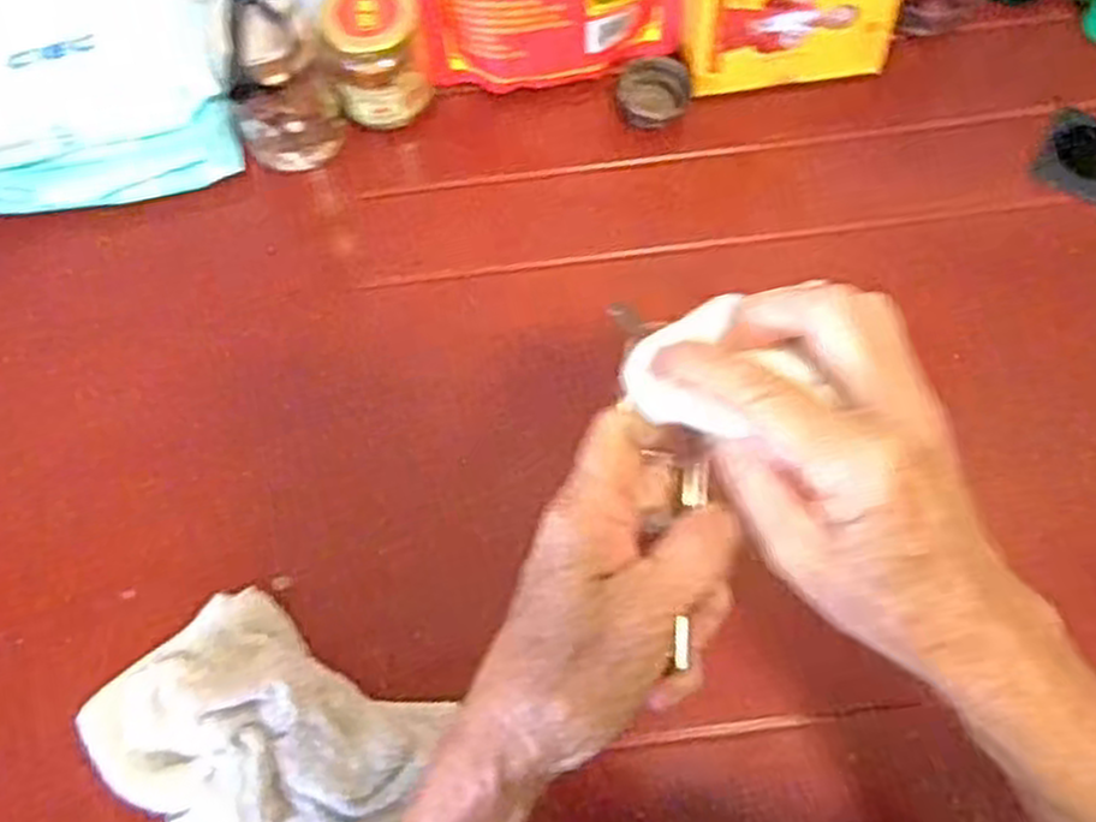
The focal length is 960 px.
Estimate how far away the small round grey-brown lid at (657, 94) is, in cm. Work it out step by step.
Opposite edges: (613, 94), (692, 94)
Actual size ≈ 5.6 cm
Size in pixels = 692 - 613 = 79 px
Distance = focal length × actual size / size in pixels = 960 × 5.6 / 79 = 68.1 cm
